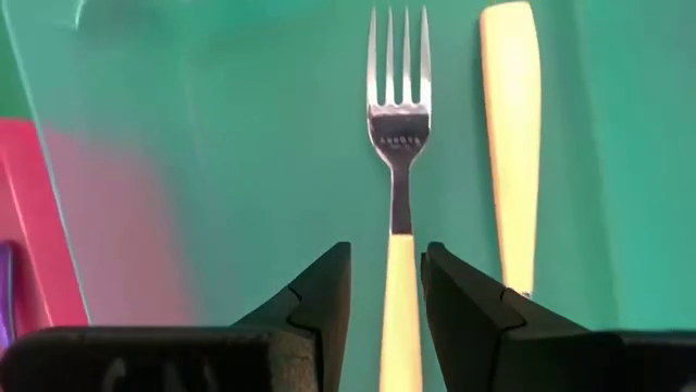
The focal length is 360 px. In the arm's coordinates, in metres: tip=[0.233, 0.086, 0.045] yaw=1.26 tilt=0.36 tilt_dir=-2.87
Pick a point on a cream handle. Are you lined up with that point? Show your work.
Cream handle: pixel (401, 294)
Spot straight below the gripper: (394, 241)
Error right in the image ~ 0.003 m
Error up in the image ~ -0.020 m
Image right, in the arm's axes = (cos(yaw), sin(yaw)) = (cos(1.26), sin(1.26)) = (0.306, 0.952)
Image up, in the arm's axes = (-sin(yaw), cos(yaw)) = (-0.952, 0.306)
Move = error right * image right + error up * image up = 0.003 * (0.306, 0.952) + (-0.020) * (-0.952, 0.306) = (0.020, -0.003) m
Target = tip + move = (0.233, 0.086) + (0.020, -0.003) = (0.253, 0.083) m
Distance to move = sqrt(0.020**2 + (-0.003)**2) = 0.02022 m
Lined up (within 0.02 m)? 0.02022 >= 0.02, so no
